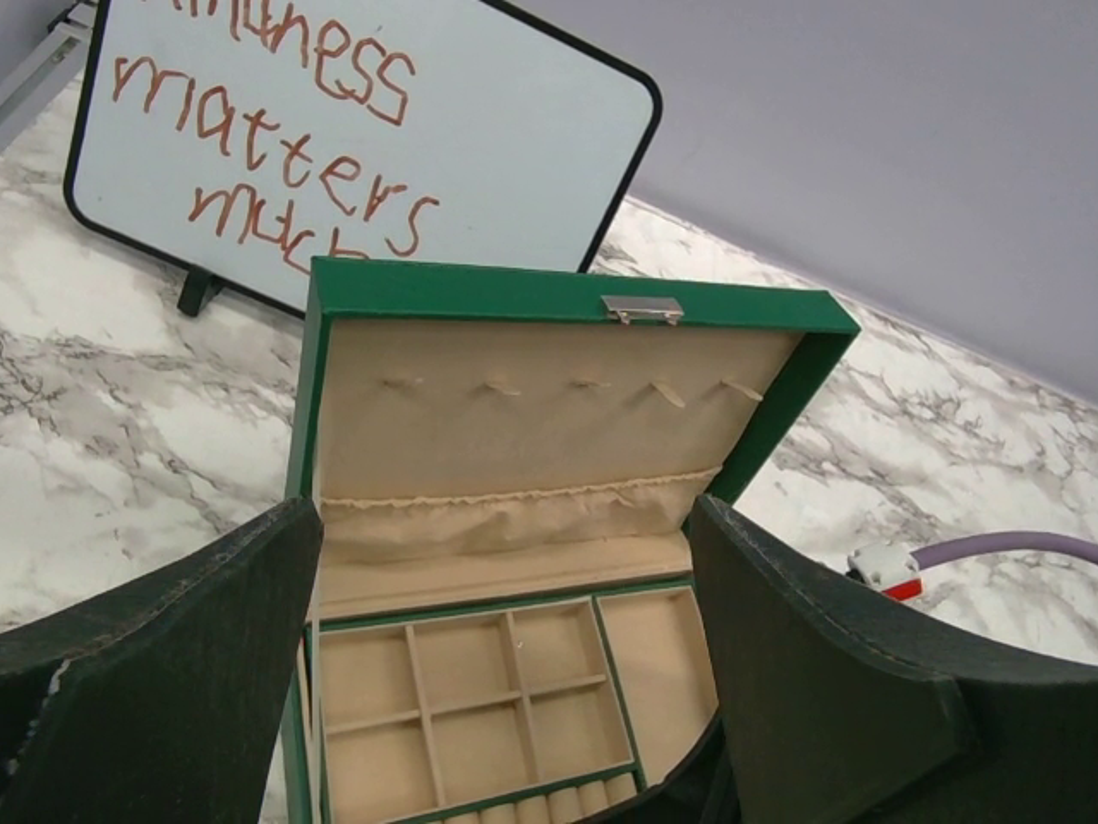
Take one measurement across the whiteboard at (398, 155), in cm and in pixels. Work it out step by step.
True size ≈ 32.5 cm
Edges: (71, 155), (640, 155)
Size in the image = 640 − 71 = 569 px
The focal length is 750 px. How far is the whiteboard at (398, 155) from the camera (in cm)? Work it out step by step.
Depth = focal length × true size / size in the image = 750 × 32.5 / 569 = 42.8 cm
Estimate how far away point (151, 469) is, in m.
0.40
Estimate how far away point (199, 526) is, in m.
0.39
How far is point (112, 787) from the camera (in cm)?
7.5
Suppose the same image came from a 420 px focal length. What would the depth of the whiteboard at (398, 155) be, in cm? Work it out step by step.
Depth = focal length × true size / size in the image = 420 × 32.5 / 569 = 24.0 cm
